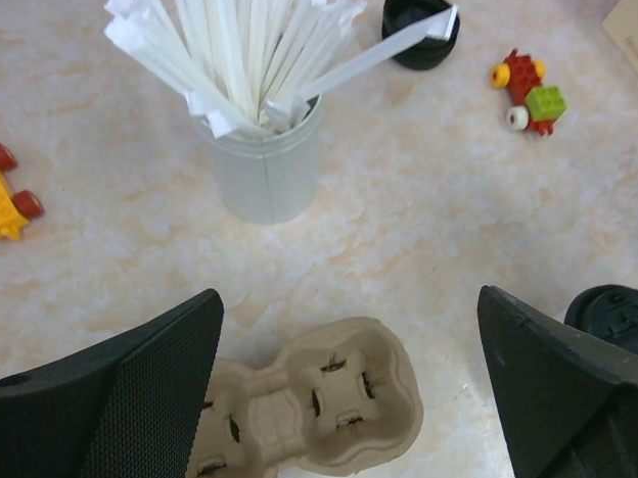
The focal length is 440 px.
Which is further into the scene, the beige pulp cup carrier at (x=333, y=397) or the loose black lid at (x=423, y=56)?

The loose black lid.

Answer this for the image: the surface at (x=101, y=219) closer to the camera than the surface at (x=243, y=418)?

No.

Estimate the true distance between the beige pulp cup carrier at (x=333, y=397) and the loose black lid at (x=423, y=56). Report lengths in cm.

39.3 cm.

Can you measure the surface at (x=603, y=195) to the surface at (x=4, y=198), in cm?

62.3 cm.

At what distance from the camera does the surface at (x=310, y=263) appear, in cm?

44.5 cm.

